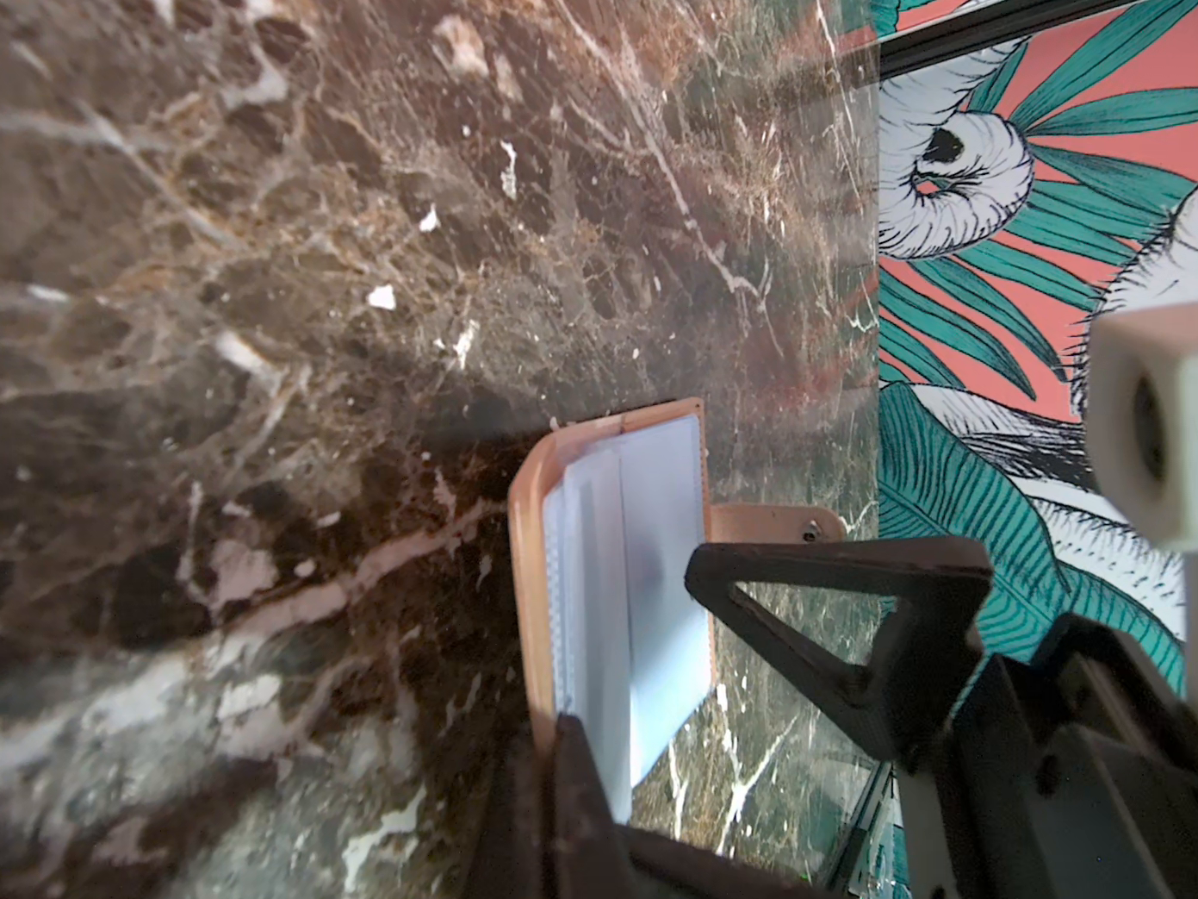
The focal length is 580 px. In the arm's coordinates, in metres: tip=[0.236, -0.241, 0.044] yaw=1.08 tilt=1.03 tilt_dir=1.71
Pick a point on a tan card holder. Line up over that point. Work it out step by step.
Tan card holder: at (526, 562)
Where the gripper would land: (404, 703)
Gap right in the image ≈ 0.004 m
Gap up in the image ≈ 0.027 m
Image right, in the arm's axes = (cos(yaw), sin(yaw)) = (cos(1.08), sin(1.08)) = (0.471, 0.882)
Image up, in the arm's axes = (-sin(yaw), cos(yaw)) = (-0.882, 0.471)
Move = gap right × image right + gap up × image up = 0.004 × (0.471, 0.882) + 0.027 × (-0.882, 0.471) = (-0.022, 0.016) m
Target = tip + move = (0.236, -0.241) + (-0.022, 0.016) = (0.214, -0.225) m
Length of the move = √((-0.022)² + 0.016²) = 0.027 m
Lined up already (within 0.02 m)? 0.027 ≥ 0.02, so no
